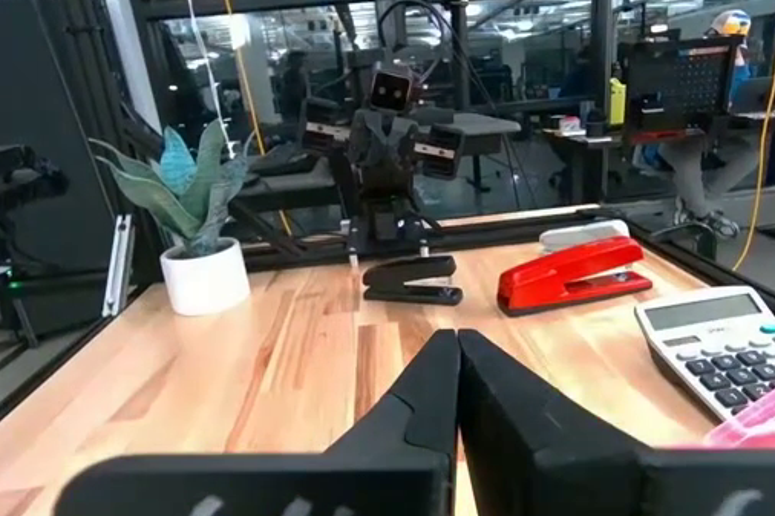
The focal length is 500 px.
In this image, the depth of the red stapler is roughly 0.54m.
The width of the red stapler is 0.06m.
